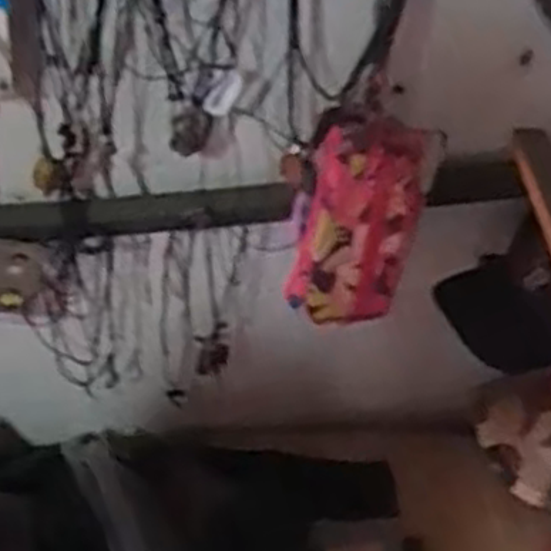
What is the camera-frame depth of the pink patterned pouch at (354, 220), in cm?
91.1
